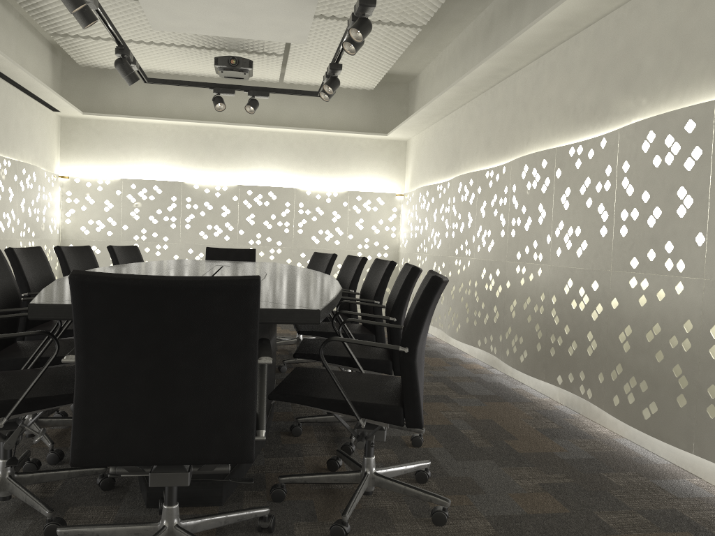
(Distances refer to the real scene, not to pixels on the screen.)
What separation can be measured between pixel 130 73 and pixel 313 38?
1561 millimetres

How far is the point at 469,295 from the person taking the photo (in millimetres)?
4685

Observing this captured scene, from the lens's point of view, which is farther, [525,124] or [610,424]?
[525,124]

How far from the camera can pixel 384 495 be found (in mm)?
2066

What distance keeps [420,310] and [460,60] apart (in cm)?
405

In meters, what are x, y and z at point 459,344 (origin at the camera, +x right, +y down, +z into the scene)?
(0.83, 0.63, 5.09)

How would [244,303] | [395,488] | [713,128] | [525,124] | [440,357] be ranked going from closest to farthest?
[244,303], [395,488], [713,128], [525,124], [440,357]

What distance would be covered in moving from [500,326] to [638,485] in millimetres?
1883

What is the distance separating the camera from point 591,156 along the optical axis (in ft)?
10.4

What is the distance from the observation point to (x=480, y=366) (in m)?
4.40

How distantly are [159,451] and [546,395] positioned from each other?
2.67m

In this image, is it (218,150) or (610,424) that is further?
(218,150)

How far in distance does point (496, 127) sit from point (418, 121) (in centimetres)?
159

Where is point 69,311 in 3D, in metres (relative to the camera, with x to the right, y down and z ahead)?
(-0.72, 0.11, 1.56)

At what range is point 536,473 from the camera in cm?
233

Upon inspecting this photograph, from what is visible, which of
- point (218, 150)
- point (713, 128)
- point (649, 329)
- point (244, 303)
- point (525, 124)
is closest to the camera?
point (244, 303)

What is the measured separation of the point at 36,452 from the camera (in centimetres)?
234

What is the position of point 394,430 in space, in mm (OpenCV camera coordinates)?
(165, 733, 2783)

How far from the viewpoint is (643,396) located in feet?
8.44

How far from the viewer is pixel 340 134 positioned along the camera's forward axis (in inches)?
267

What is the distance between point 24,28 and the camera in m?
5.37

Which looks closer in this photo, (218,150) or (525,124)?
(525,124)

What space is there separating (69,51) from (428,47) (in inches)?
130
